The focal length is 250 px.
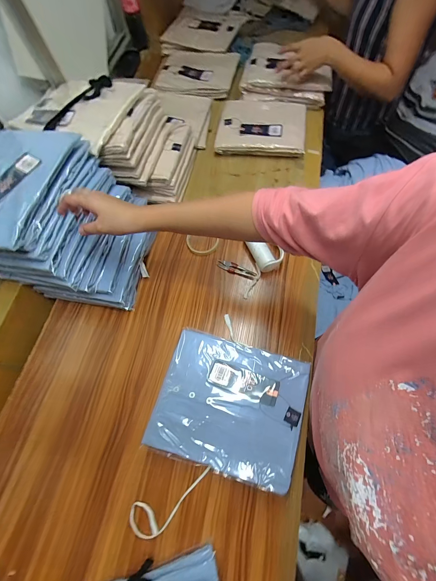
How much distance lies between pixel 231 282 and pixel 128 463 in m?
0.435

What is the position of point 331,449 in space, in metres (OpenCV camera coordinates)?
(0.129, 0.181, 0.253)

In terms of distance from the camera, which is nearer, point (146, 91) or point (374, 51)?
point (146, 91)

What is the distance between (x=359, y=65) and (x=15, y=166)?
878 mm

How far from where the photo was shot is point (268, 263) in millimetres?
573

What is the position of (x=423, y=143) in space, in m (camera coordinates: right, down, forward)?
(0.972, -0.674, 1.140)

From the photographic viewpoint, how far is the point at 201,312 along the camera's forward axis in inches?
23.16

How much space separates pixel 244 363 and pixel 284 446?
151 millimetres

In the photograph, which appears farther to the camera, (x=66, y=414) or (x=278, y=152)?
(x=278, y=152)

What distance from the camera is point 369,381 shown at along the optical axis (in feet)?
0.713

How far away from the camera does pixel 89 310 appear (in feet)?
2.001

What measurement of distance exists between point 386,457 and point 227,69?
3.836ft

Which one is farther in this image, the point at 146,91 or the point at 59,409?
the point at 146,91

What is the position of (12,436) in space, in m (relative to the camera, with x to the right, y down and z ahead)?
(-0.409, 0.302, 0.510)

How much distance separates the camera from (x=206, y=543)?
383mm

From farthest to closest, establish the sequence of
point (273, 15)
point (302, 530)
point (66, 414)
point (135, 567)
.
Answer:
point (273, 15)
point (302, 530)
point (66, 414)
point (135, 567)

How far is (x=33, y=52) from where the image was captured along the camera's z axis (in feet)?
2.105

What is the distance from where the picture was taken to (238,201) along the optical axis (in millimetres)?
367

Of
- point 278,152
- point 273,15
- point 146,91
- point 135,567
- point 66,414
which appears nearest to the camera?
point 135,567

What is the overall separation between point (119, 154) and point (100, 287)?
0.926ft

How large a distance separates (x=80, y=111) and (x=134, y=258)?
32.1 centimetres

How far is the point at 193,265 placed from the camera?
0.634 meters

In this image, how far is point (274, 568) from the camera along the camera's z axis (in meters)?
0.365
